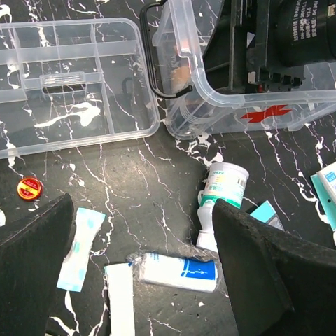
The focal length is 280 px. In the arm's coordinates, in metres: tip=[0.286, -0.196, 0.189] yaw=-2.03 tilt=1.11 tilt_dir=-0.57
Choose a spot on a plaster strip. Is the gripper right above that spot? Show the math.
Plaster strip: at (83, 238)
Spot straight below the gripper: (110, 219)
Error right in the image ≈ -0.030 m
Error up in the image ≈ -0.021 m
Image right, in the arm's axes = (cos(yaw), sin(yaw)) = (cos(-2.03), sin(-2.03)) = (-0.443, -0.896)
Image up, in the arm's axes = (-sin(yaw), cos(yaw)) = (0.896, -0.443)
Move = error right × image right + error up × image up = -0.030 × (-0.443, -0.896) + (-0.021) × (0.896, -0.443) = (-0.006, 0.036) m
Goal = tip + move = (0.286, -0.196) + (-0.006, 0.036) = (0.280, -0.160) m
Length of the move = √((-0.006)² + 0.036²) = 0.036 m
Lined up (within 0.02 m)? 0.036 ≥ 0.02, so no
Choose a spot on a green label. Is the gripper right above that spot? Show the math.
Green label: at (223, 183)
Spot straight below the gripper: (110, 219)
Error right in the image ≈ 0.120 m
Error up in the image ≈ 0.038 m
Image right, in the arm's axes = (cos(yaw), sin(yaw)) = (cos(-2.03), sin(-2.03)) = (-0.443, -0.896)
Image up, in the arm's axes = (-sin(yaw), cos(yaw)) = (0.896, -0.443)
Move = error right × image right + error up × image up = 0.120 × (-0.443, -0.896) + 0.038 × (0.896, -0.443) = (-0.019, -0.124) m
Goal = tip + move = (0.286, -0.196) + (-0.019, -0.124) = (0.267, -0.320) m
Length of the move = √((-0.019)² + (-0.124)²) = 0.125 m
Lined up (within 0.02 m)? 0.125 ≥ 0.02, so no
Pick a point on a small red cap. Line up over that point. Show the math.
Small red cap: at (30, 187)
Spot straight below the gripper: (110, 219)
Error right in the image ≈ -0.089 m
Error up in the image ≈ 0.033 m
Image right, in the arm's axes = (cos(yaw), sin(yaw)) = (cos(-2.03), sin(-2.03)) = (-0.443, -0.896)
Image up, in the arm's axes = (-sin(yaw), cos(yaw)) = (0.896, -0.443)
Move = error right × image right + error up × image up = -0.089 × (-0.443, -0.896) + 0.033 × (0.896, -0.443) = (0.069, 0.065) m
Goal = tip + move = (0.286, -0.196) + (0.069, 0.065) = (0.355, -0.131) m
Length of the move = √(0.069² + 0.065²) = 0.095 m
Lined up already (within 0.02 m)? 0.095 ≥ 0.02, so no
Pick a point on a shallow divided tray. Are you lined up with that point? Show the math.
Shallow divided tray: at (66, 143)
Spot straight below the gripper: (110, 219)
Error right in the image ≈ -0.053 m
Error up in the image ≈ 0.080 m
Image right, in the arm's axes = (cos(yaw), sin(yaw)) = (cos(-2.03), sin(-2.03)) = (-0.443, -0.896)
Image up, in the arm's axes = (-sin(yaw), cos(yaw)) = (0.896, -0.443)
Move = error right × image right + error up × image up = -0.053 × (-0.443, -0.896) + 0.080 × (0.896, -0.443) = (0.095, 0.012) m
Goal = tip + move = (0.286, -0.196) + (0.095, 0.012) = (0.381, -0.184) m
Length of the move = √(0.095² + 0.012²) = 0.096 m
Lined up (within 0.02 m)? 0.096 ≥ 0.02, so no
